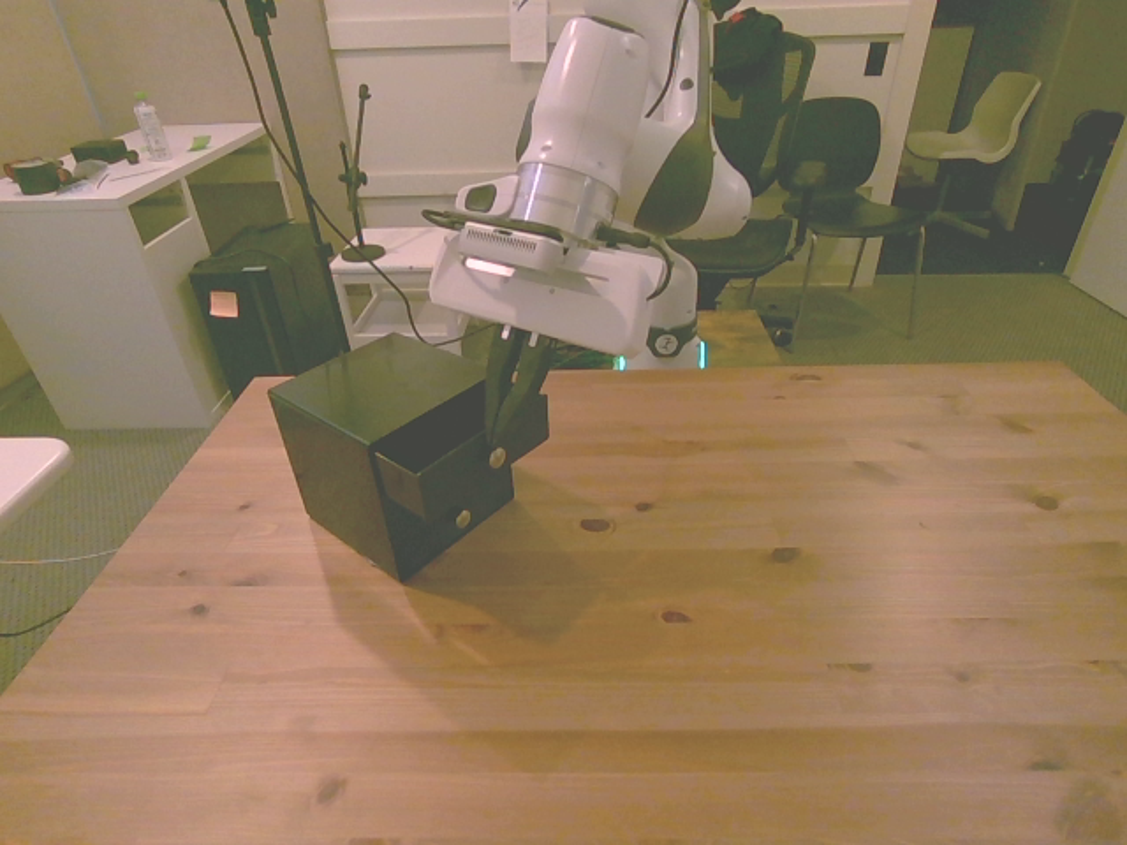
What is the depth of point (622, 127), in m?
0.531
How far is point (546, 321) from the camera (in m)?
0.548
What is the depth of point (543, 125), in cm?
53.5
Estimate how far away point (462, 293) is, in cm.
58.7
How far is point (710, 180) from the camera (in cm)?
62.0
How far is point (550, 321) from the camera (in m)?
0.547
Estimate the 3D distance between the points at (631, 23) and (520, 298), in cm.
34.6
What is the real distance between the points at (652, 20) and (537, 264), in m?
0.316
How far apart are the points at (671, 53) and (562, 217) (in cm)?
28.4
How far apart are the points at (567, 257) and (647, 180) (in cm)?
12.8
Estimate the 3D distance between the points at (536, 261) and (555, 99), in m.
0.121
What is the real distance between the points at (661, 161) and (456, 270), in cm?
20.3
